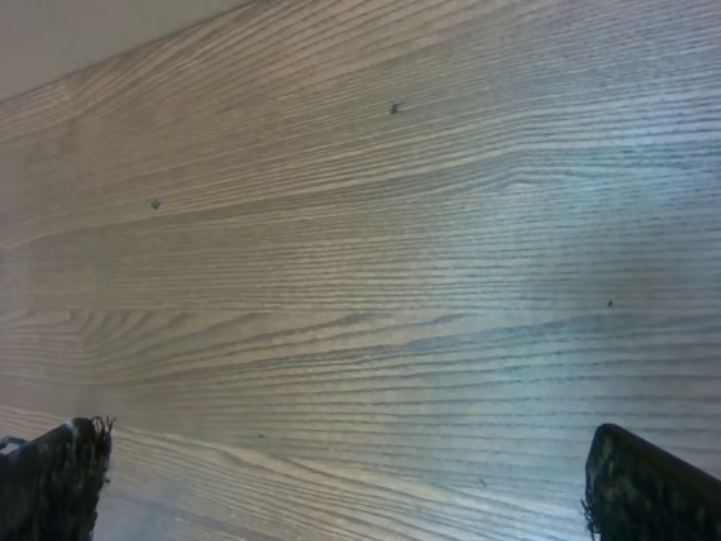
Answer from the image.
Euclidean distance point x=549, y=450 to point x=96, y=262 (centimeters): 46
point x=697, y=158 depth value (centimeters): 26
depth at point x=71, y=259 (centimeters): 53
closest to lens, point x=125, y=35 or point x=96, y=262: point x=125, y=35
